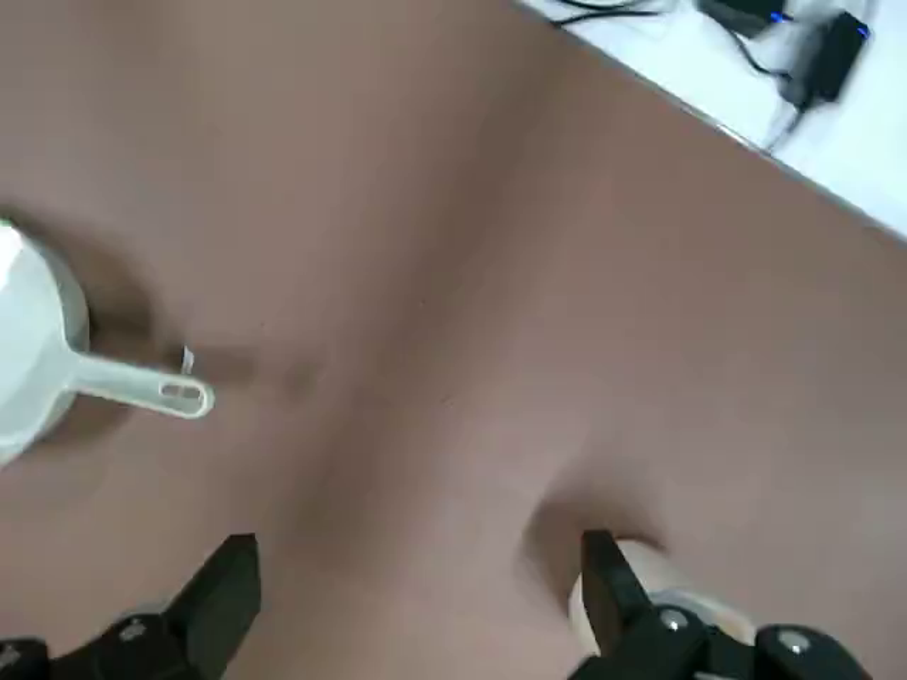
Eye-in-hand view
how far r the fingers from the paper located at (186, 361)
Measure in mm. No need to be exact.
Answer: 439 millimeters.
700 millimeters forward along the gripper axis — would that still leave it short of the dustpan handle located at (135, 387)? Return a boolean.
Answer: False
